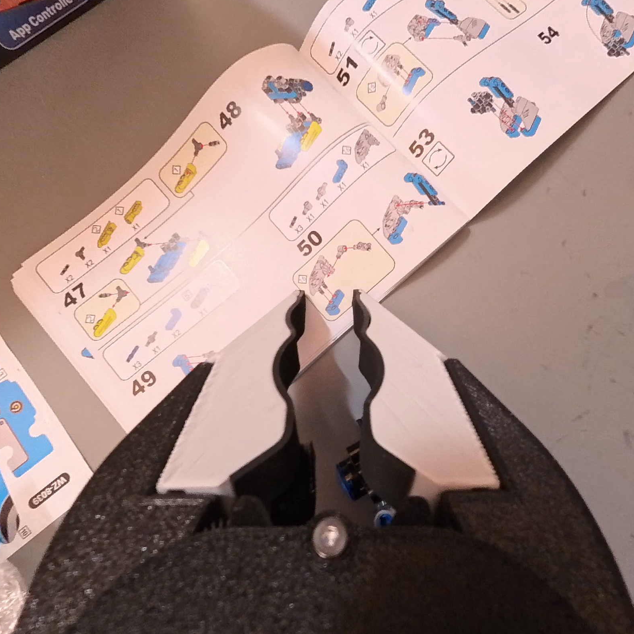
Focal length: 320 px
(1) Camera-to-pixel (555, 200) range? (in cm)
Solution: Maybe 15.7 centimetres.
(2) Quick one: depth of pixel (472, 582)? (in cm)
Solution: Estimated at 4.4 centimetres.
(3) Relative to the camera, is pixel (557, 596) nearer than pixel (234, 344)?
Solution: Yes.
